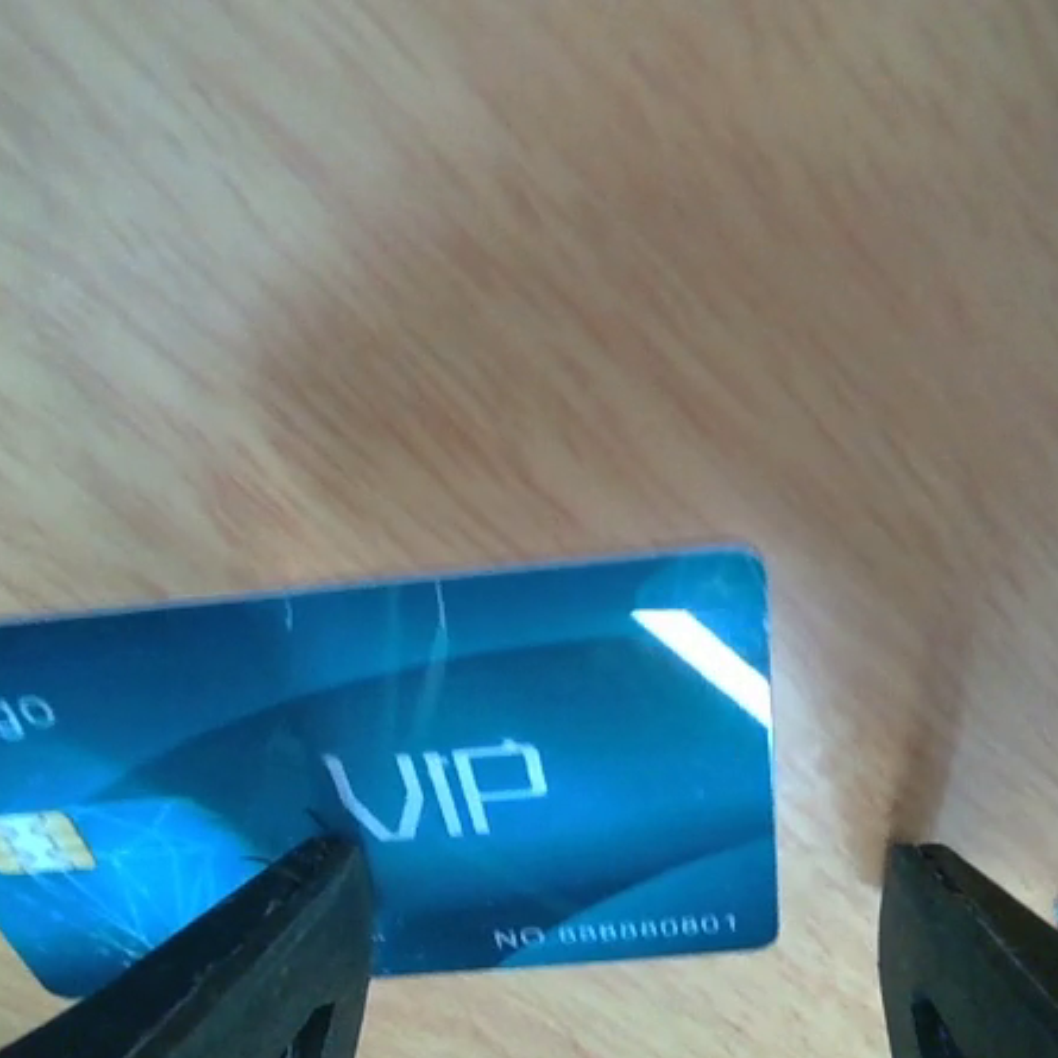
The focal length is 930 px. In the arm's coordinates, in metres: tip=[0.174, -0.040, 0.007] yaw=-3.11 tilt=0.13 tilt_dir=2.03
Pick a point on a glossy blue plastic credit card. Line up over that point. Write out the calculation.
Glossy blue plastic credit card: pixel (538, 742)
Spot straight below the gripper: (622, 874)
Error right in the picture ~ -0.007 m
Error up in the picture ~ 0.018 m
Picture right, in the arm's axes = (cos(yaw), sin(yaw)) = (cos(-3.11), sin(-3.11)) = (-1.000, -0.032)
Picture up, in the arm's axes = (-sin(yaw), cos(yaw)) = (0.032, -1.000)
Move = error right * picture right + error up * picture up = -0.007 * (-1.000, -0.032) + 0.018 * (0.032, -1.000) = (0.008, -0.018) m
Target = tip + move = (0.174, -0.040) + (0.008, -0.018) = (0.182, -0.058) m
Length of the move = sqrt(0.008**2 + (-0.018)**2) = 0.01970 m
Already lined up (within 0.02 m)? 0.01970 < 0.02, so yes
